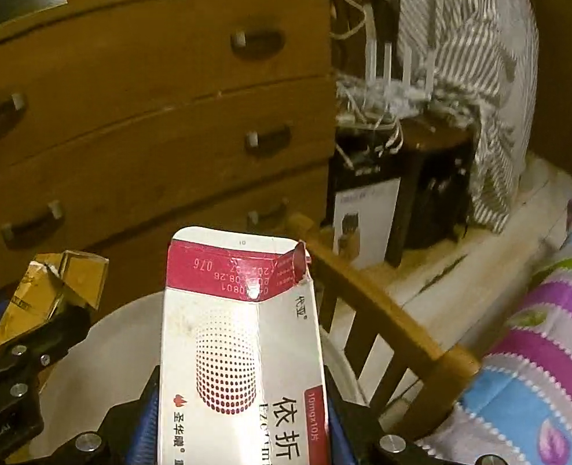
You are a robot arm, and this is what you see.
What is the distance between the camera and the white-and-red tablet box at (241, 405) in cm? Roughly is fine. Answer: 10 centimeters.
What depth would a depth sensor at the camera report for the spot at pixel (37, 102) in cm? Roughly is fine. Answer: 39 centimeters.
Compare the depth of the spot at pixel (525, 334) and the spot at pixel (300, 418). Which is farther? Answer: The spot at pixel (525, 334).
